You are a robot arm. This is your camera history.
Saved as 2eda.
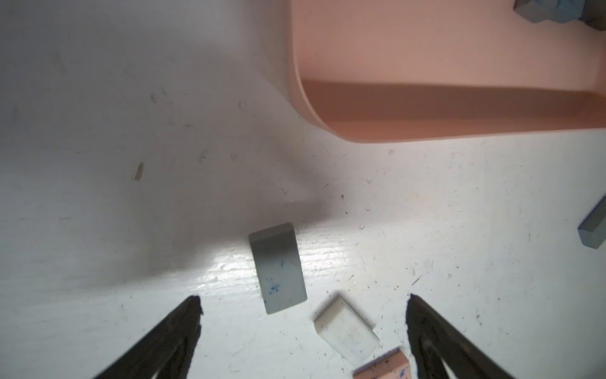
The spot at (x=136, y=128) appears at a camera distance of 9.6cm.
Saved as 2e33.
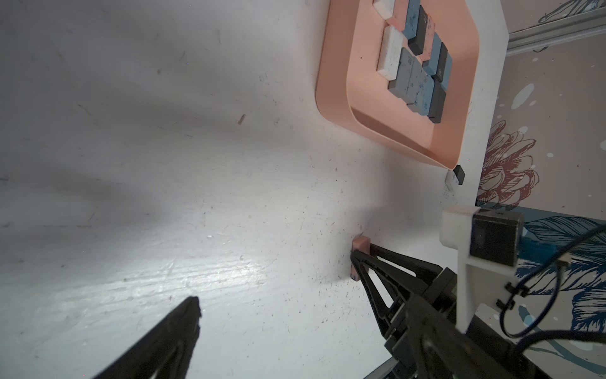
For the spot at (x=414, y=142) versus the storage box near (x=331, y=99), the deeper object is the spot at (x=414, y=142).
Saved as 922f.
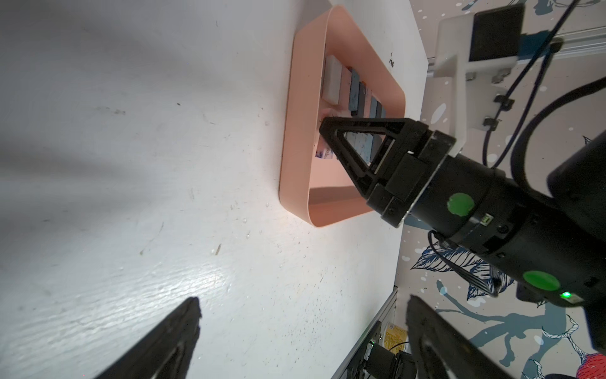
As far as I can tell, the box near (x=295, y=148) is 19.6cm from the camera.
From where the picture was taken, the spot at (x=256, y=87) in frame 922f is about 17.5cm away.
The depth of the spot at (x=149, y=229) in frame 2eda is 10.6cm.
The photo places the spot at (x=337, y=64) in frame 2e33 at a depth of 16.4cm.
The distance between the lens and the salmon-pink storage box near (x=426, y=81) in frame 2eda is 12.7cm.
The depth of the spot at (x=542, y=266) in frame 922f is 12.7cm.
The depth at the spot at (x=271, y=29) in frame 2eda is 10.2cm.
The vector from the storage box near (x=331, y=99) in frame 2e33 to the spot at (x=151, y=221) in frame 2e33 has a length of 14.7cm.
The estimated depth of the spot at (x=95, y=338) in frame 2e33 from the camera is 11.6cm.
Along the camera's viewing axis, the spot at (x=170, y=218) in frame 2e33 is 13.1cm out.
